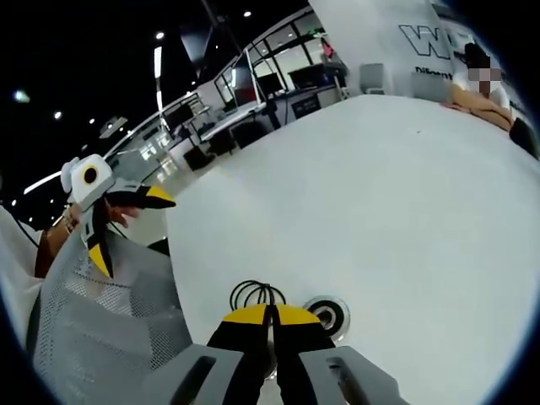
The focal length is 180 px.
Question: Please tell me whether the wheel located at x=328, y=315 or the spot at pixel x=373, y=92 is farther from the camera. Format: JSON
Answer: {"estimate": "spot at pixel x=373, y=92"}

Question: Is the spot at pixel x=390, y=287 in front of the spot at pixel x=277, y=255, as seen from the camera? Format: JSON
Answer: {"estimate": true}

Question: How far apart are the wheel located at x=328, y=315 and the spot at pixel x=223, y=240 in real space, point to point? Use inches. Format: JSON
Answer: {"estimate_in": 7.5}

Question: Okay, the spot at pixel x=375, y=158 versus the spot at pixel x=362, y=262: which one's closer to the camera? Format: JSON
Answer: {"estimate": "spot at pixel x=362, y=262"}

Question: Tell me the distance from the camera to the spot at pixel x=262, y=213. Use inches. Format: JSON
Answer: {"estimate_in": 10.9}

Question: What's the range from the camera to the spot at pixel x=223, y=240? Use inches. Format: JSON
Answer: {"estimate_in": 10.3}

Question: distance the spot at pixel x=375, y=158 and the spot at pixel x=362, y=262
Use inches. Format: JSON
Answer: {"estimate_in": 8.6}

